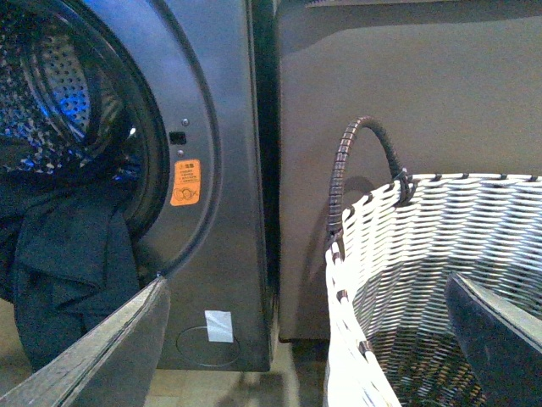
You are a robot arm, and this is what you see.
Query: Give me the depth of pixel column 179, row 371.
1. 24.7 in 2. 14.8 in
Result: 1
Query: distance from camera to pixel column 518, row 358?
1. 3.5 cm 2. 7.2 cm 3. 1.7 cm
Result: 2
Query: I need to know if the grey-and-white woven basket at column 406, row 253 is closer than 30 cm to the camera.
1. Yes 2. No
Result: 2
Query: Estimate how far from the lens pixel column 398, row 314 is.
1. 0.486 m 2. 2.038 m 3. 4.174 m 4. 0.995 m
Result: 1
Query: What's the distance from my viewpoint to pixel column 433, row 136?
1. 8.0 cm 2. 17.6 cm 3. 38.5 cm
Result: 3
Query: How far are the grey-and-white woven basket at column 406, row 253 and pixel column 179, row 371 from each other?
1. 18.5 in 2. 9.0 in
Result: 1
